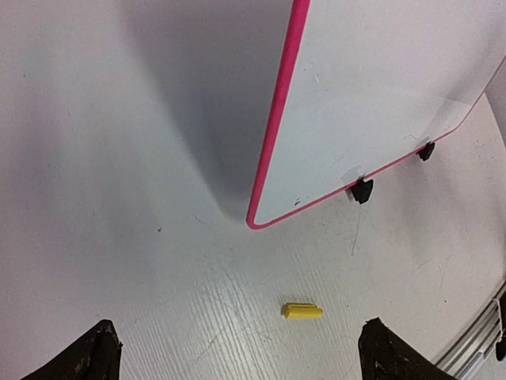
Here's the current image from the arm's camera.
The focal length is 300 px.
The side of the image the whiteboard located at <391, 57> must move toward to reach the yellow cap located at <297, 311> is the left.
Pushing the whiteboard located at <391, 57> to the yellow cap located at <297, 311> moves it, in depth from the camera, farther
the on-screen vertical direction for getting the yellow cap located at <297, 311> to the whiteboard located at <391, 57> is up
